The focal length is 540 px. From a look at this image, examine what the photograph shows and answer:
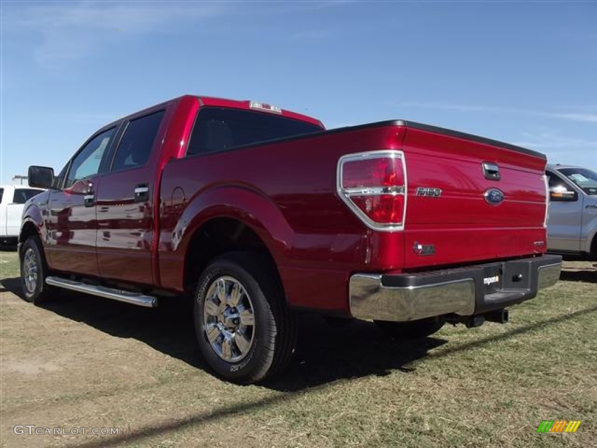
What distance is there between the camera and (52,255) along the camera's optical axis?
6.14m

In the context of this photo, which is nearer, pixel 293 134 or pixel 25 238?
pixel 293 134

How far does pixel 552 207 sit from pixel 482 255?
6.11 metres

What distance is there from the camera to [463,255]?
10.7 feet

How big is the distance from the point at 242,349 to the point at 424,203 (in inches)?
60.8

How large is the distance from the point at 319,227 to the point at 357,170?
1.32 feet

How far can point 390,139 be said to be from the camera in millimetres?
2807

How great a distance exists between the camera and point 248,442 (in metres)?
2.75

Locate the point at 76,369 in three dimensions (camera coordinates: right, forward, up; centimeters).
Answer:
(-167, 404, -109)

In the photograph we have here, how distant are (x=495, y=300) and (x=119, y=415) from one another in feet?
7.67

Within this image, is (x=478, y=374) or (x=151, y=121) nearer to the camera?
(x=478, y=374)

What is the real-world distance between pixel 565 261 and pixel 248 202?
798 centimetres

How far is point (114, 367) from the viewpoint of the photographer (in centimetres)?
407

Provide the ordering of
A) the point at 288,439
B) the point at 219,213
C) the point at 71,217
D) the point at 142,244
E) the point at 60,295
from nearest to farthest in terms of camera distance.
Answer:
the point at 288,439 < the point at 219,213 < the point at 142,244 < the point at 71,217 < the point at 60,295

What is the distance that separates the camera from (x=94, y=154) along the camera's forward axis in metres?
5.70

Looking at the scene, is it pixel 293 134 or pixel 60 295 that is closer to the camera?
pixel 293 134

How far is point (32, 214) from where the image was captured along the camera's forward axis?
262 inches

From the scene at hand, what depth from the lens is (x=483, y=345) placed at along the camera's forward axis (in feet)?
14.6

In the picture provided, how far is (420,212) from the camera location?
115 inches

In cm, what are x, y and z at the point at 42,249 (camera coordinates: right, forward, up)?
(-312, 655, -31)

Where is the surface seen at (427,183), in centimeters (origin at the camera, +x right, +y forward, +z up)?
(71, 296, 22)

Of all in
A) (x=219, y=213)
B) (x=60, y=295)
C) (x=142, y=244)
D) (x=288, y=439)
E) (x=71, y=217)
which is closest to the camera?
(x=288, y=439)

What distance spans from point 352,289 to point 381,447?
798mm
